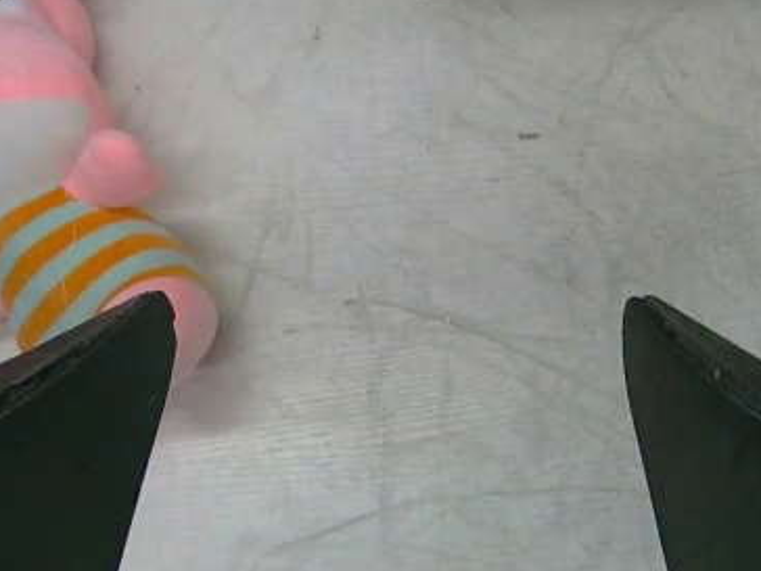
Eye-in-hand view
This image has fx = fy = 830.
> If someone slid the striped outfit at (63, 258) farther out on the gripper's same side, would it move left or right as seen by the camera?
left
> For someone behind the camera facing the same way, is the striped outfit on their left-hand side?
yes
